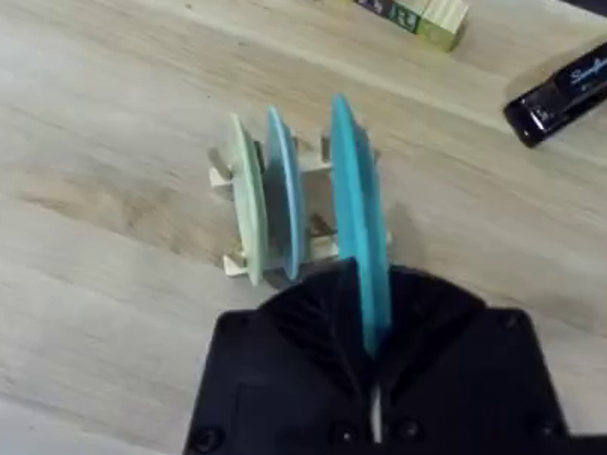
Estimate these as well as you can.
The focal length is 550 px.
1. Where along the depth axis is pixel (477,113), counting from the camera, in mm? No need to be exact. Number only.
447
2. Which lies at the greater depth: pixel (9,195) or pixel (284,238)?
pixel (9,195)
3. How far would I have to move to get from pixel (477,113) to pixel (284,238) in a straight line, in mm? No need to be exact. Number only.
215
4. Pixel (460,107) — depth, in mm? No need to be exact. Number only.
447
5. What is the distance between the camera and pixel (597,362), in mm? No need to be exact. Number only.
409
6. Say the depth of pixel (226,284). I need it in mm. No need to be exact. Number only.
425
